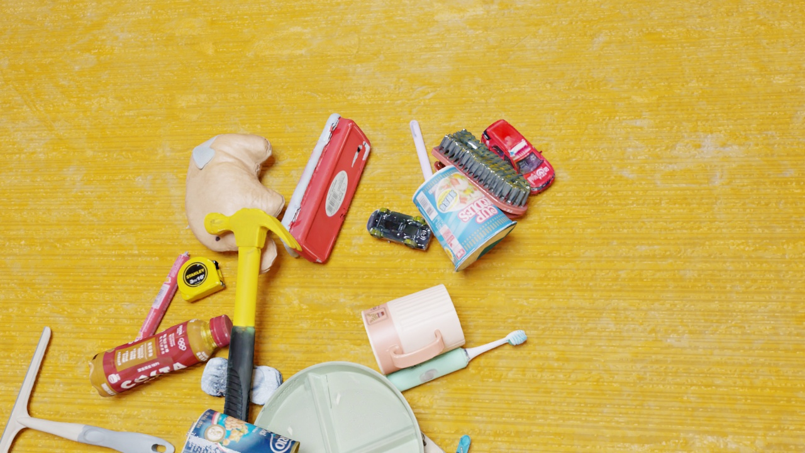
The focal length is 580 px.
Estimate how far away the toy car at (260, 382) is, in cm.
73.1
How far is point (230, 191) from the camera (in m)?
0.759
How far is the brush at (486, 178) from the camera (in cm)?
77.3
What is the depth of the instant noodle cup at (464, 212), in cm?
72.9
